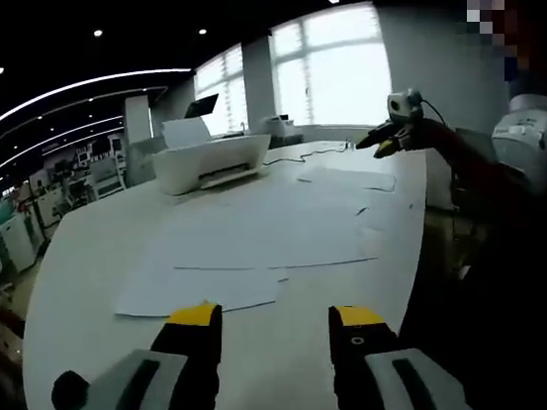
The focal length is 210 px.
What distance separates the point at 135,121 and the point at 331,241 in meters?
5.990

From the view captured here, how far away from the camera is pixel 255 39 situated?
268.0 cm

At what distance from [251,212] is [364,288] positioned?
0.289 meters

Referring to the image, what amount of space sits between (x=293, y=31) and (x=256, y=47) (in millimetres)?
718

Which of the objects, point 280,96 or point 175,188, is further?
point 280,96

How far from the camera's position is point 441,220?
177.2cm

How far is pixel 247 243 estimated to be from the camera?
321mm

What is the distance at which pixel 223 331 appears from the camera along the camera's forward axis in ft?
0.548

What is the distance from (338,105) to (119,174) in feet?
9.919

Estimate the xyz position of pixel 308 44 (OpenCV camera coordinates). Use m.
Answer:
(0.498, -2.297, 2.291)

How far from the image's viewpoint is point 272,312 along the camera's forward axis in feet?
0.618

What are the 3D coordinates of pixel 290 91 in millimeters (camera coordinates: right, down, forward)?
(254, -1692, 2782)

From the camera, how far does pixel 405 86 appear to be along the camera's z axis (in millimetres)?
1767

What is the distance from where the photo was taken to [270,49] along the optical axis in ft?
8.567

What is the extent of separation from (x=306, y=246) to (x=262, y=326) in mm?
150

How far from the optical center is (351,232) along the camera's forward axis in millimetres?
321

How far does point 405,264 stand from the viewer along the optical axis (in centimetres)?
22.5

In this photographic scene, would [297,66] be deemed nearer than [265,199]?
No

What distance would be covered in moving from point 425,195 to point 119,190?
2.980 m

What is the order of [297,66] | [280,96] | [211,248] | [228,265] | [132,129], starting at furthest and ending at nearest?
[132,129] > [280,96] > [297,66] > [211,248] > [228,265]

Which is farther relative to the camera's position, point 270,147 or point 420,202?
point 270,147

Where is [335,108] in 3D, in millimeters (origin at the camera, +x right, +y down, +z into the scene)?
(825, -1279, 2465)

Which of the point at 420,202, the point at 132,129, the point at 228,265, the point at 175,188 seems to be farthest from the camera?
the point at 132,129
